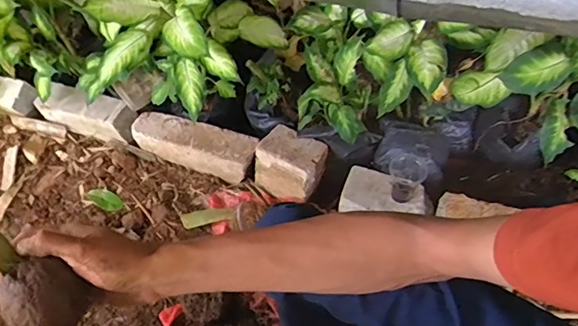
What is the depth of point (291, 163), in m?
1.001
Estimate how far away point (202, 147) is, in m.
1.089
